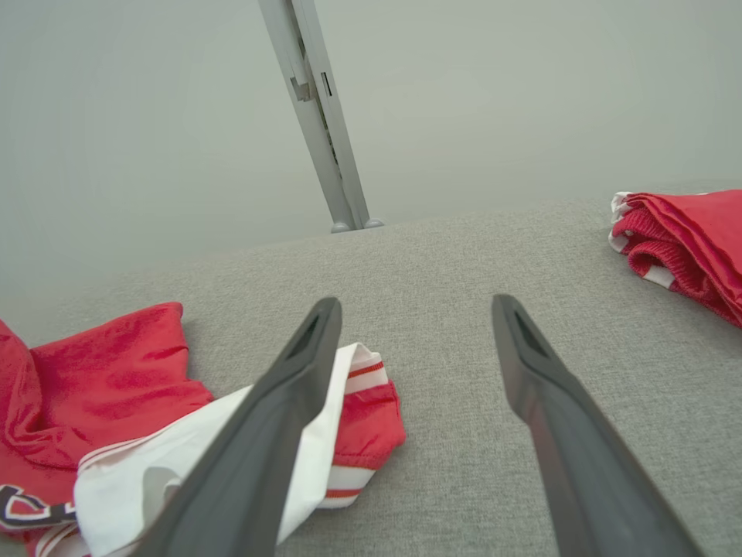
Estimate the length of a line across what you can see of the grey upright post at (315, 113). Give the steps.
Physical span ≈ 7.6 cm
Endpoints: (298, 119), (340, 106)
Apparent span = sqrt((340 - 298)^2 + (119 - 106)^2) = 44 px
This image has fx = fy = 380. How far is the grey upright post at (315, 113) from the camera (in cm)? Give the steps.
Distance = focal length * physical span / apparent span = 380 * 7.6 / 44 = 65.6 cm
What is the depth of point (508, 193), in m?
0.69
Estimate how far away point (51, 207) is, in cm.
75.8
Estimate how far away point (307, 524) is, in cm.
18.0
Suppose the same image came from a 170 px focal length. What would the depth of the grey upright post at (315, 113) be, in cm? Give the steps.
Distance = focal length * physical span / apparent span = 170 * 7.6 / 44 = 29.4 cm
